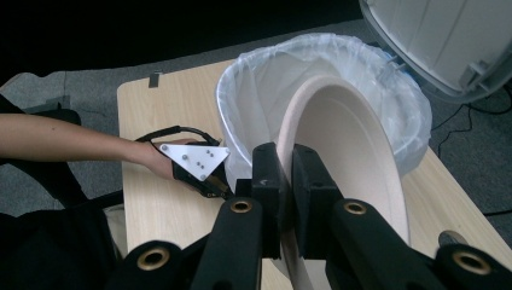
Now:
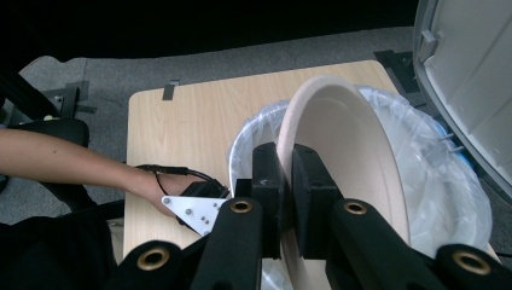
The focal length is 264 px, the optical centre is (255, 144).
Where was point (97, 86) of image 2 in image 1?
[78, 99]
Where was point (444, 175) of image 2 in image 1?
[395, 90]
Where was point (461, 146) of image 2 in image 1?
[404, 63]
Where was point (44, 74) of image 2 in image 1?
[22, 93]
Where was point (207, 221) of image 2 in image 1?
[202, 166]
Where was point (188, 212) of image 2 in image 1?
[185, 157]
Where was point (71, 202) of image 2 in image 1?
[65, 198]
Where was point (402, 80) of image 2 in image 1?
hidden
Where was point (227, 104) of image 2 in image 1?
[210, 86]
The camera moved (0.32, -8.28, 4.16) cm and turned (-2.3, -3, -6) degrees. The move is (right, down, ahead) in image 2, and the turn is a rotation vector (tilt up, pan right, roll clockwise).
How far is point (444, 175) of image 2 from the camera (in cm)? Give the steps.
Match in image 1: (395, 90)
Lens distortion: small
Without the rotation = (395, 90) rotated by (2.3, 3, 6) degrees = (420, 93)
Disparity in y = 93 - 175 = -82 px
Pixels from centre = 93 - 144 = -51 px
Depth = (focal length * move down - pixels from centre * move ahead) / disparity = (264 * (-8.28) - (-51) * 4.16) / (-82) = (-2185.92 - (-212.16)) / (-82) = -1973.76 / (-82) = 24.1 cm
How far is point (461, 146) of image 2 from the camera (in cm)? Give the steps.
Match in image 1: (404, 63)
Lens distortion: small
Without the rotation = (404, 63) rotated by (2.3, 3, 6) degrees = (433, 66)
Disparity in y = 66 - 146 = -80 px
Pixels from centre = 66 - 144 = -78 px
Depth = (focal length * move down - pixels from centre * move ahead) / disparity = (264 * (-8.28) - (-78) * 4.16) / (-80) = (-2185.92 - (-324.48)) / (-80) = -1861.44 / (-80) = 23.3 cm
